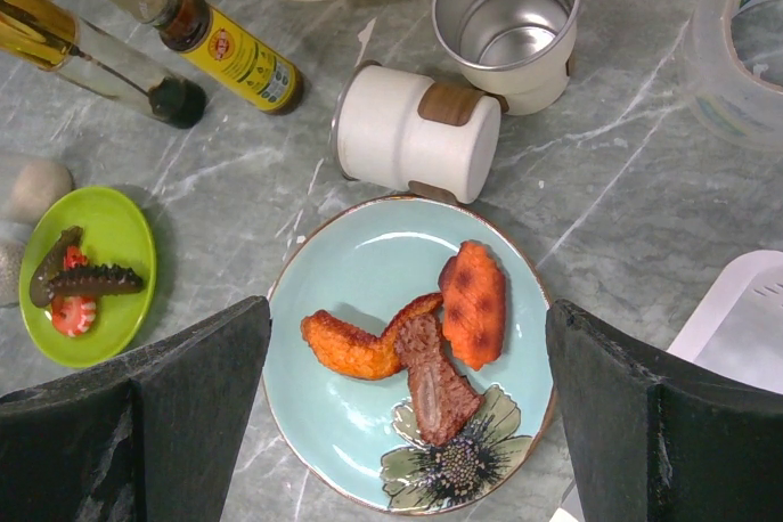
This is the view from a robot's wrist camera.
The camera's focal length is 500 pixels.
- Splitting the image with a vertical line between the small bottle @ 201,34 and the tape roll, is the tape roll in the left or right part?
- right
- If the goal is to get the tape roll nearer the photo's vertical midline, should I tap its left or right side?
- right
